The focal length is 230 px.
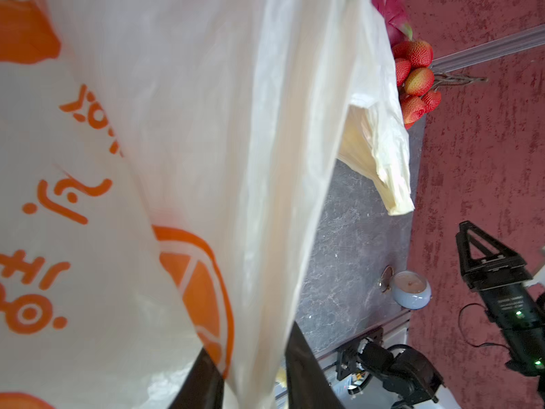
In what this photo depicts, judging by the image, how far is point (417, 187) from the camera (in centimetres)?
80.8

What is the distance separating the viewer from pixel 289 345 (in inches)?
3.11

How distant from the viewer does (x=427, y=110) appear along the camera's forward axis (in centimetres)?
40.9

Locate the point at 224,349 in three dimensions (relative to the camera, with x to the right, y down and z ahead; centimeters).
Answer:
(-1.7, 4.6, 7.7)

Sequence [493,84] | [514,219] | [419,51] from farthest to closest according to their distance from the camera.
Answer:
[493,84]
[514,219]
[419,51]

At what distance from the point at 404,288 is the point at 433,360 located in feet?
1.11

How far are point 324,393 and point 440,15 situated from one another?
81.0 centimetres

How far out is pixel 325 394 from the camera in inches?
2.45

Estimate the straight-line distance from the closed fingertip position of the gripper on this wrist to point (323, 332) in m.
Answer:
0.45

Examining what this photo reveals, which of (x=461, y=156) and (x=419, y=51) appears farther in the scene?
(x=461, y=156)

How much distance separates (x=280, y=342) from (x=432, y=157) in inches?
35.48

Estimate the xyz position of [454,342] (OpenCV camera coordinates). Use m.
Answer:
(0.530, 0.378, 0.717)

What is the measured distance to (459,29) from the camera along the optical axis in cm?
62.7

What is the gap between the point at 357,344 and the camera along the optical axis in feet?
1.83

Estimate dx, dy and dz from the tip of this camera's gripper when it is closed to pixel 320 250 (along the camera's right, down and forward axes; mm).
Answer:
(98, 33, 357)

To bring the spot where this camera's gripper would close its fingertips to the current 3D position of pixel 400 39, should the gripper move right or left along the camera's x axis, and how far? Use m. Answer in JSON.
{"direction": "right", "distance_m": 0.221}

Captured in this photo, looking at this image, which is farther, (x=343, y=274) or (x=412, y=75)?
(x=343, y=274)

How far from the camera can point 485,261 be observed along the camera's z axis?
384 millimetres

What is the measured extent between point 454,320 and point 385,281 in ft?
0.86

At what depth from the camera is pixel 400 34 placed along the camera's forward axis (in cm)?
39.7

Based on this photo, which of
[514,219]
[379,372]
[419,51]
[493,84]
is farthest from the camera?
[493,84]

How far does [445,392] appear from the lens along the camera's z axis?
0.48 metres

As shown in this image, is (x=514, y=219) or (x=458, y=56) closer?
(x=514, y=219)

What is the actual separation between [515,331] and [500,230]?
0.40 m

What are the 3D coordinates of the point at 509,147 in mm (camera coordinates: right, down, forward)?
(624, -142, 655)

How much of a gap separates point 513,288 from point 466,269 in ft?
0.17

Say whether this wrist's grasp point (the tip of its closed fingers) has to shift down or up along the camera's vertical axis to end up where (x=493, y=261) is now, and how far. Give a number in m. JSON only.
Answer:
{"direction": "down", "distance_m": 0.031}
